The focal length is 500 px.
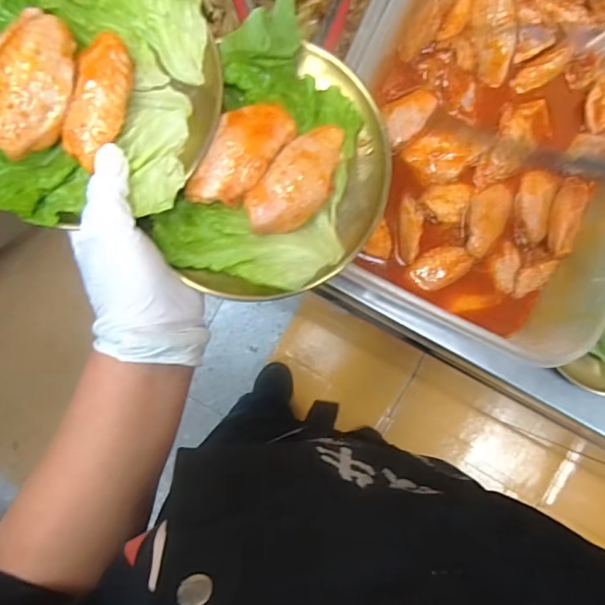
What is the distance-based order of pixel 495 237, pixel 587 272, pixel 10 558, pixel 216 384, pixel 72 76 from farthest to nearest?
pixel 216 384 → pixel 495 237 → pixel 587 272 → pixel 72 76 → pixel 10 558

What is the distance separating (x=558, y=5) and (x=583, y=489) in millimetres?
1271

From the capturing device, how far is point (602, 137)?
1.488 feet

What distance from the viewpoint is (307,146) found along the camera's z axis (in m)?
0.309

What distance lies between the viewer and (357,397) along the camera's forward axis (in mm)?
1311

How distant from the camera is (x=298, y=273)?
0.299m

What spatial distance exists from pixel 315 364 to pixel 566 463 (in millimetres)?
725

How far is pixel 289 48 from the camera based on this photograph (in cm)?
32.5

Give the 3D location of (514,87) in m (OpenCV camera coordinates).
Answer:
(0.186, -0.186, 0.467)

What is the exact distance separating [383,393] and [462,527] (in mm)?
1126

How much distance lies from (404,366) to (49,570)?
43.18 inches

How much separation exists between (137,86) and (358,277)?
0.244 m

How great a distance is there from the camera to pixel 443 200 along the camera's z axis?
45.3 centimetres

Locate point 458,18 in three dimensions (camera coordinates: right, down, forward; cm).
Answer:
(13.3, -24.1, 46.0)

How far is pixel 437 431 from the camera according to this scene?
128.8 centimetres

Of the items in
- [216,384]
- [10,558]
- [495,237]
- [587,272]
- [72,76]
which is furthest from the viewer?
[216,384]

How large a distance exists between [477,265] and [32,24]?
0.378m

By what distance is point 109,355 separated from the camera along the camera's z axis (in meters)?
0.277

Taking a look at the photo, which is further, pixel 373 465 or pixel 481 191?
pixel 481 191

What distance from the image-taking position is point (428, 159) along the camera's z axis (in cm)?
45.7

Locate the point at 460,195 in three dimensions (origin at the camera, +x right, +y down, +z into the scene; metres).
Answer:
(0.140, -0.092, 0.462)

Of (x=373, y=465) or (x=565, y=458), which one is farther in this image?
(x=565, y=458)
